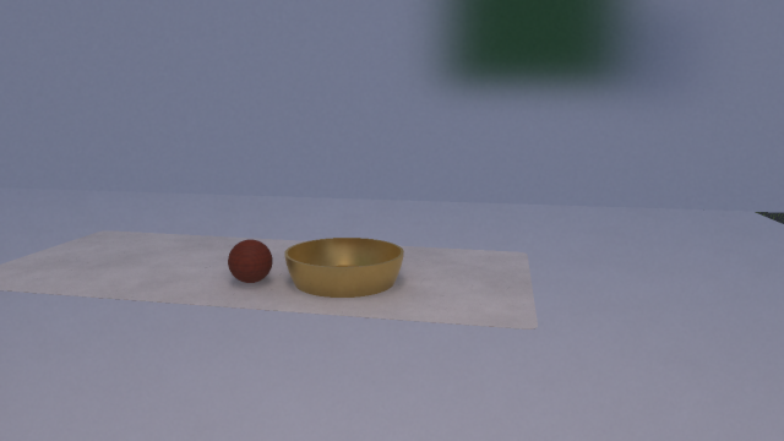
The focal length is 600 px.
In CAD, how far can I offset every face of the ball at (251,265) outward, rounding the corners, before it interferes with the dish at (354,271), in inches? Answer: 0.5 inches
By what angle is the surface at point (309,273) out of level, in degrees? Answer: 78 deg
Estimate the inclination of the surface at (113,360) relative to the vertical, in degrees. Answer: 90 deg
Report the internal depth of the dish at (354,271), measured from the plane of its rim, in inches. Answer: 1.0 inches
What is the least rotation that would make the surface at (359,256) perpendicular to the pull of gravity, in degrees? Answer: 71 deg
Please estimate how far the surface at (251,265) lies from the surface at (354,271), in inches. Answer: 3.8 inches
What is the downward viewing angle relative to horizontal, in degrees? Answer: 12 deg
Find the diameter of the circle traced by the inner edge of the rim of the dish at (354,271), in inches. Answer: 4.1 inches
